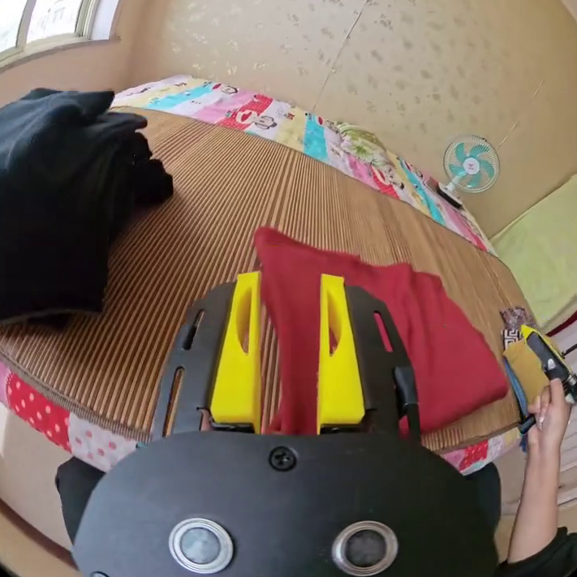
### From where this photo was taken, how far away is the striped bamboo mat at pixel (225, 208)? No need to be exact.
0.42 metres.

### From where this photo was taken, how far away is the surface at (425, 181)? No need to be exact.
1.28 metres.

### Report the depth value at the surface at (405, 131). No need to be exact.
1.21 metres.

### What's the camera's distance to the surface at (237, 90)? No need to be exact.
1.10 metres.

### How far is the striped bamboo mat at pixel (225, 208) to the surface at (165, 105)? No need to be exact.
0.74 metres.

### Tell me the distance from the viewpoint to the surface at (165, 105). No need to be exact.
0.67 metres.

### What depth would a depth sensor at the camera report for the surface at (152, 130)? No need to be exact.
0.53 metres.

